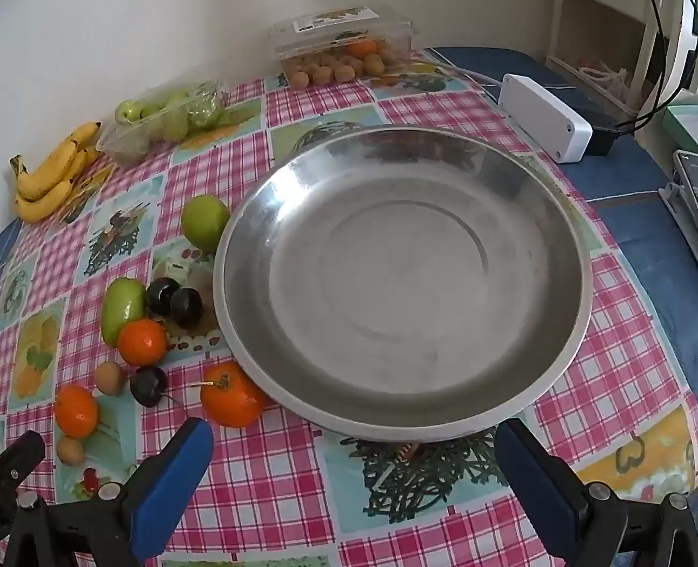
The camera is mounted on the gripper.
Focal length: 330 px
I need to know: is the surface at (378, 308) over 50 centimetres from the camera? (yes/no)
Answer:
No
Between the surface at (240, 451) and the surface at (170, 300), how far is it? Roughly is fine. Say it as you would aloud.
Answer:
Twelve centimetres
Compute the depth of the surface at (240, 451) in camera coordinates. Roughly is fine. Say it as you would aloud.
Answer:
Seventeen centimetres
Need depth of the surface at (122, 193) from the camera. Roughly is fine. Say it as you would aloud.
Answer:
Thirty-three centimetres
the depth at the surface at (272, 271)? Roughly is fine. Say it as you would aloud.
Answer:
Twenty-two centimetres
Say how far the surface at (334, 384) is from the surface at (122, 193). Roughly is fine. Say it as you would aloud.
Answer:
Thirty-six centimetres
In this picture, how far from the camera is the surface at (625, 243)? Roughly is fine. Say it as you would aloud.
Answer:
Twenty centimetres
